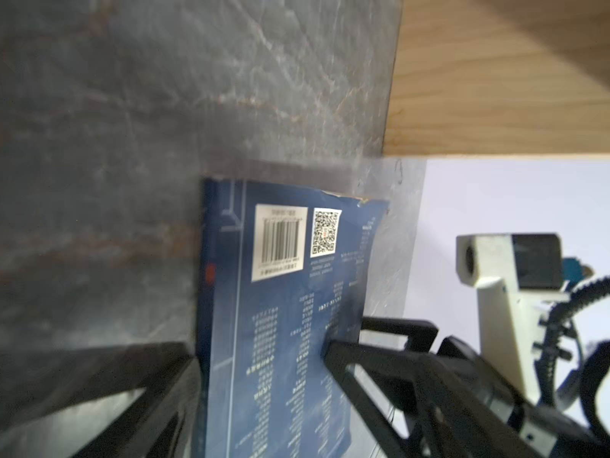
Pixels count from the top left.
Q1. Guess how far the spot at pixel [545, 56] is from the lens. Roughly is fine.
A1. 20 cm

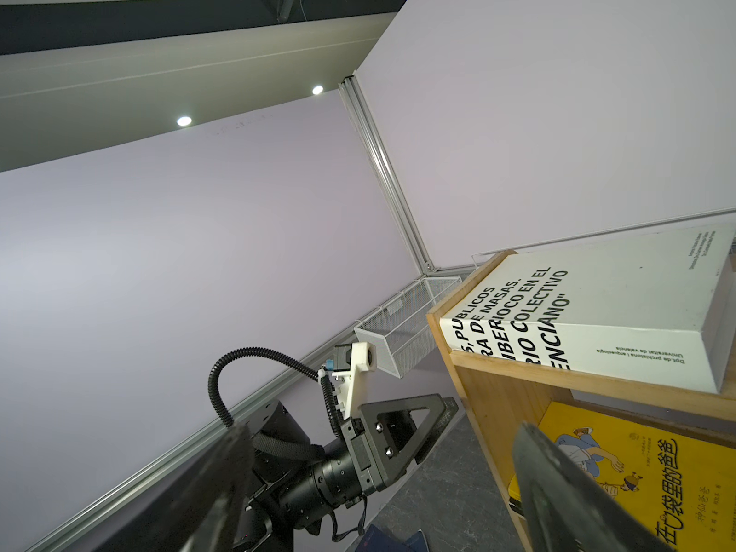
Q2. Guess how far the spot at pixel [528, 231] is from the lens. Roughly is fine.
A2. 63 cm

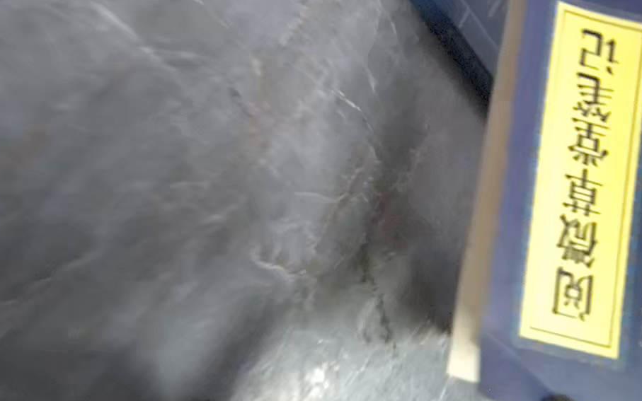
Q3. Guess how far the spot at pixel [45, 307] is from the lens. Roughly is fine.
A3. 11 cm

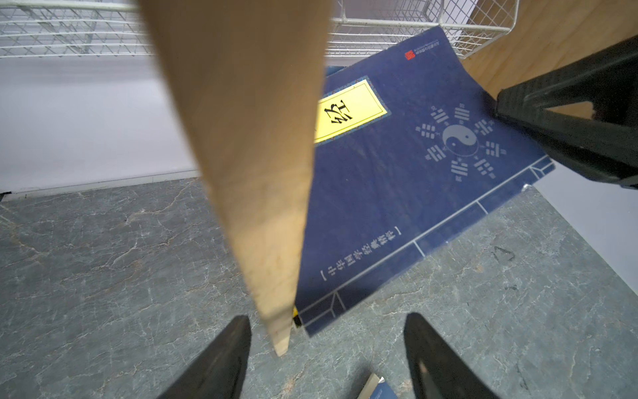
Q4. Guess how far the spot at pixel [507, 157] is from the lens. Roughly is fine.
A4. 14 cm

